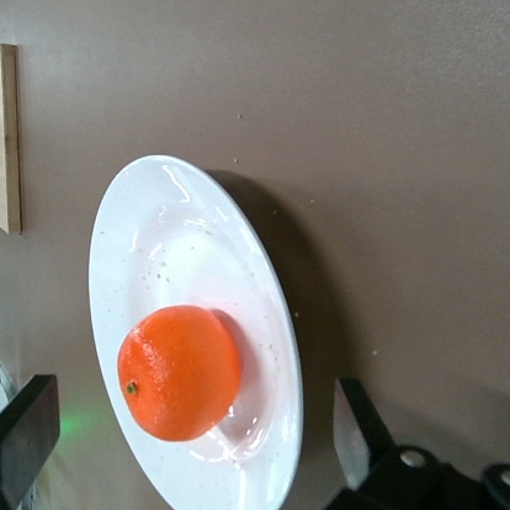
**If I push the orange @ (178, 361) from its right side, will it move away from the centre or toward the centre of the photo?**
away from the centre

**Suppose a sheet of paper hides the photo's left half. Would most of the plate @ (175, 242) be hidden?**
yes

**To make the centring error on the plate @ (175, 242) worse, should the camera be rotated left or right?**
right

